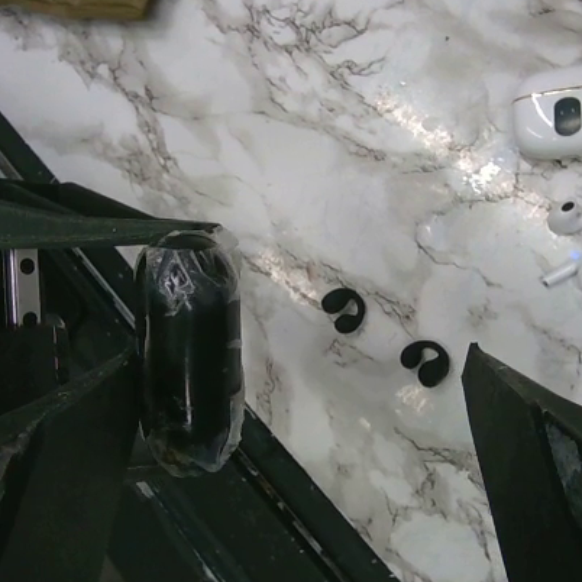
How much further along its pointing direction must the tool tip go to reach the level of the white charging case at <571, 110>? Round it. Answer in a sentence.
The approach-axis offset between the TCP and the white charging case is 16 cm.
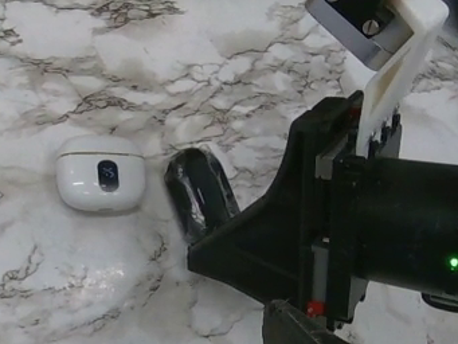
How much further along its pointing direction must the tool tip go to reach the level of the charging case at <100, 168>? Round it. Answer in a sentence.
The approach-axis offset between the TCP and the charging case is 15 cm.
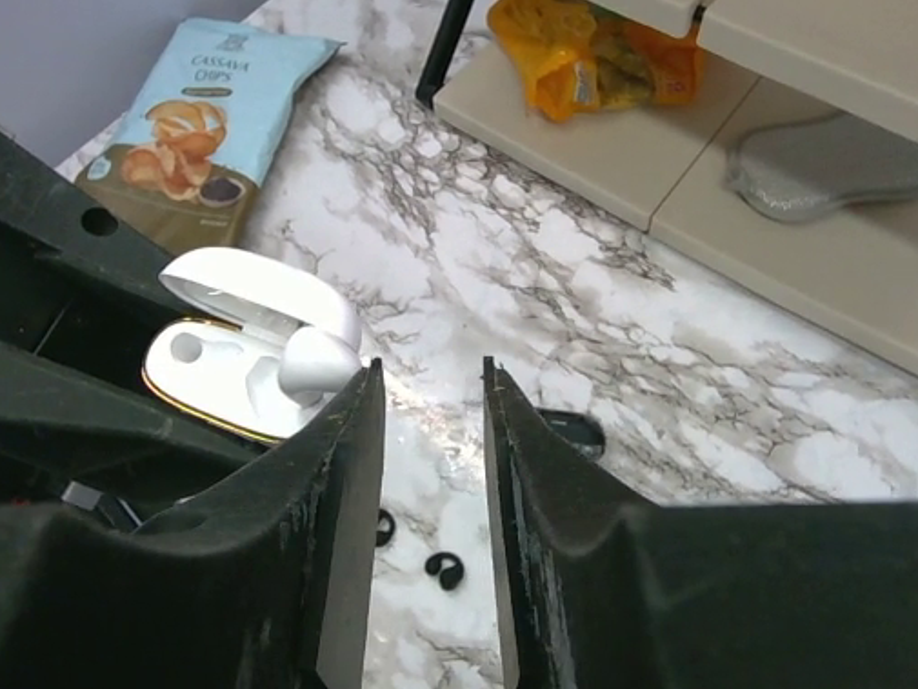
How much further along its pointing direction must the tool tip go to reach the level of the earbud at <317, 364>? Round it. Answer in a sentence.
The approach-axis offset between the TCP and the earbud at <317, 364> is 1 cm.
